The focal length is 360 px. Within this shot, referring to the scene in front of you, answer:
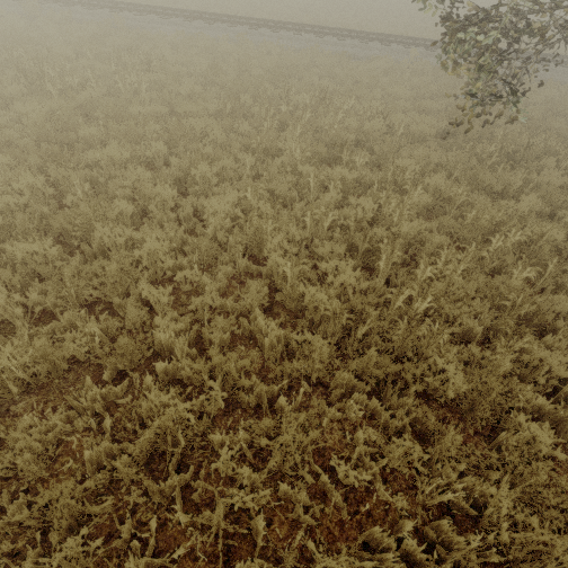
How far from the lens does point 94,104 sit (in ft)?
30.4

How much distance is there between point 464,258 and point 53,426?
552 centimetres

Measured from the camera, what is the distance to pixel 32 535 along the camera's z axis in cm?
304

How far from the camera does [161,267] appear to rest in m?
5.45

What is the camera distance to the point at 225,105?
9597 millimetres

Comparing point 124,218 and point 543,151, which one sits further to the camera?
point 543,151

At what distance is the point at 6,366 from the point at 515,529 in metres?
5.14

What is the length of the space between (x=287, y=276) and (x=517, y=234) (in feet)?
13.6

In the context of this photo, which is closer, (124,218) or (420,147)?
(124,218)

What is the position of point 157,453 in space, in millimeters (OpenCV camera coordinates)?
(-1308, 1738, 3643)

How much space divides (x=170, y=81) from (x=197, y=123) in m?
3.60

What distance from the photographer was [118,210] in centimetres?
596

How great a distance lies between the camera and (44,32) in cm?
1498

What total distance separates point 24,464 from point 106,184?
5491mm

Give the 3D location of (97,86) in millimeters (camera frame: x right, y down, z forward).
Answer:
(-5327, -5618, 10128)

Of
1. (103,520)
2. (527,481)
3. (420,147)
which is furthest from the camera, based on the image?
(420,147)

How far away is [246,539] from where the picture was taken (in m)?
3.21

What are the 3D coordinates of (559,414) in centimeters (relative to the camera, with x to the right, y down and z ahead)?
(317, 150, 425)

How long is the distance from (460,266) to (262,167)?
468 centimetres

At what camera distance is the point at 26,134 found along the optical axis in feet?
26.1

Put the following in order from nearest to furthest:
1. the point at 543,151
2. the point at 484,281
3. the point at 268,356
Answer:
1. the point at 268,356
2. the point at 484,281
3. the point at 543,151

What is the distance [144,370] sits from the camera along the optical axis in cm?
432

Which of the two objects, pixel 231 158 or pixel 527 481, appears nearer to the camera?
pixel 527 481
